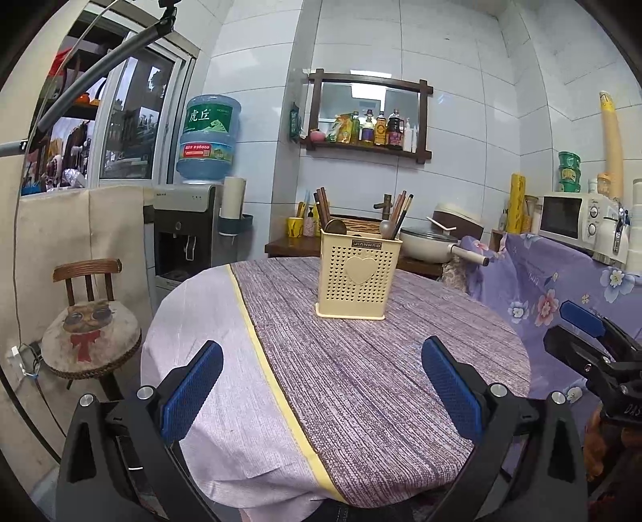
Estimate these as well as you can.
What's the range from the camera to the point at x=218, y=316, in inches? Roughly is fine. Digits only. 16
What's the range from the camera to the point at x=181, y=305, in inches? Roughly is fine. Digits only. 16
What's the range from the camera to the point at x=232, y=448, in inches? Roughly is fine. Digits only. 6
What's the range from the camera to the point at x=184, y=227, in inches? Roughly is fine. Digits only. 34
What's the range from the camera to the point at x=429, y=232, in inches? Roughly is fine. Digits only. 41
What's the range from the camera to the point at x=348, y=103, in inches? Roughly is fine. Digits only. 49
